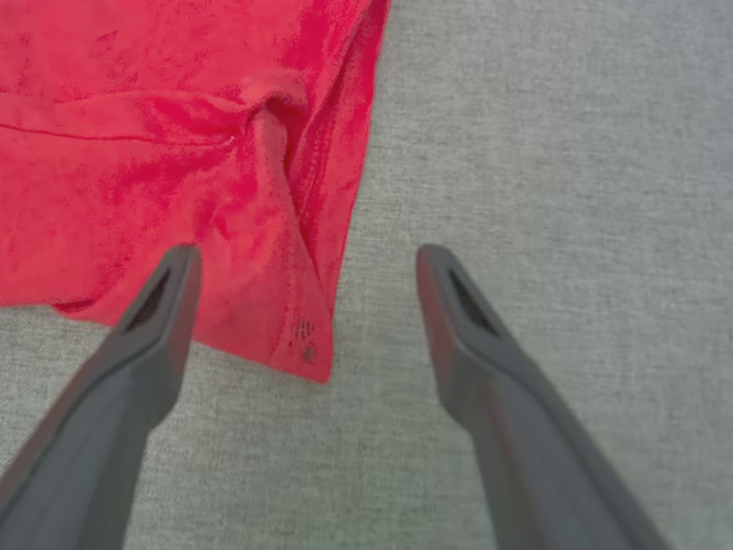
what's the real distance pixel (572, 502) to pixel (100, 245)
[A] 14.1 cm
[B] 26.1 cm

[A] 14.1 cm

farther from camera: pixel (66, 262) than pixel (693, 174)?
[A] Yes
[B] No

[B] No

So how far is pixel (543, 498) from pixel (66, 262)?
[A] 14.3 cm
[B] 24.8 cm

[A] 14.3 cm

how far away is pixel (362, 40) from the camera in this shot
[A] 18.5 cm
[B] 26.3 cm

[A] 18.5 cm

